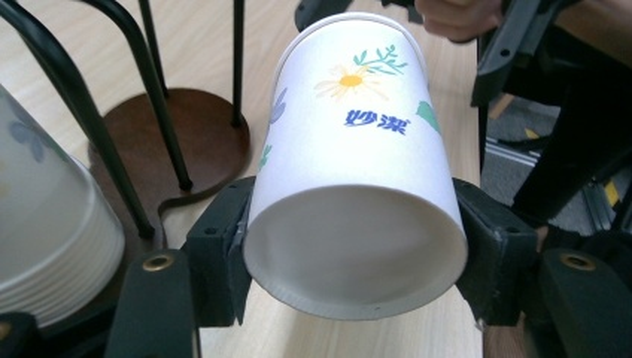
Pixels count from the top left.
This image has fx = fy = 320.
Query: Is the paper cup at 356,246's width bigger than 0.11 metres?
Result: no
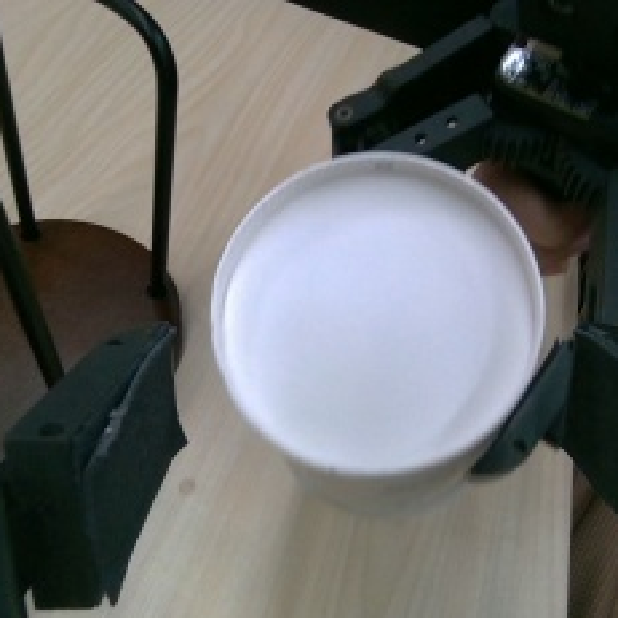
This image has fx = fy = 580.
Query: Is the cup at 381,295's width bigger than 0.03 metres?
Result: yes
